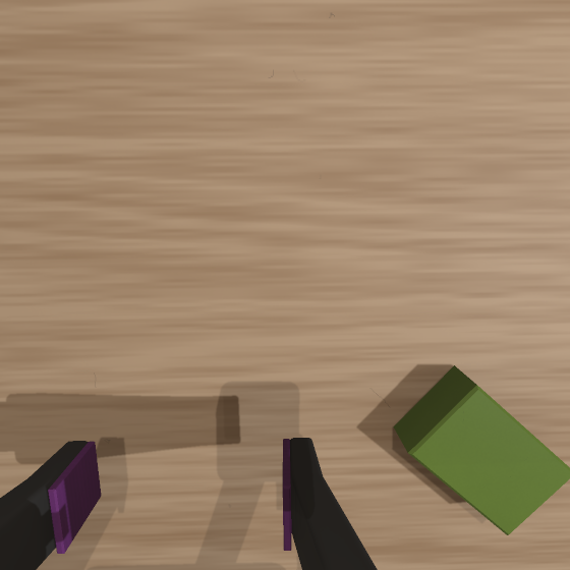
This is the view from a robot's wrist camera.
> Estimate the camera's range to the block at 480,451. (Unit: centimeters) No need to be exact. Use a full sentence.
From where the picture was taken, the block at 480,451 is about 15cm away.
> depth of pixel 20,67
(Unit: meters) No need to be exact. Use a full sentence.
Pixel 20,67 has a depth from the camera of 0.14m.
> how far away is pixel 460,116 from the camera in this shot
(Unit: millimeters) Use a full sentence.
Looking through the camera, pixel 460,116 is about 150mm away.
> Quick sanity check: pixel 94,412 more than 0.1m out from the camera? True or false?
true
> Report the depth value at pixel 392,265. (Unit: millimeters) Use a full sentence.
Pixel 392,265 lies at roughly 159mm from the camera.
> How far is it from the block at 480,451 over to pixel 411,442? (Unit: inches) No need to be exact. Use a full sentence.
The real-world distance between the block at 480,451 and pixel 411,442 is approximately 1in.
